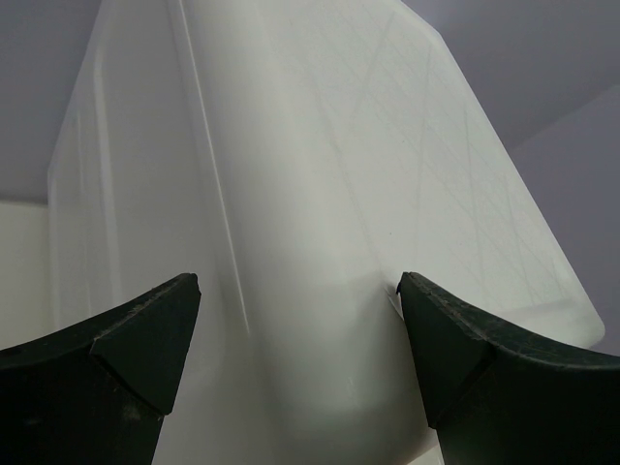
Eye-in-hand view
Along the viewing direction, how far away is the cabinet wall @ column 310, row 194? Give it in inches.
About 6.2 in
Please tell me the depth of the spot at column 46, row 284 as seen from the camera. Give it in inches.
About 18.9 in
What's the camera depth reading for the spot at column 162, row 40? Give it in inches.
About 8.7 in
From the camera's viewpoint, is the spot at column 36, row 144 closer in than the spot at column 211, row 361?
No
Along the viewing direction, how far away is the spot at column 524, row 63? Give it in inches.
About 22.1 in
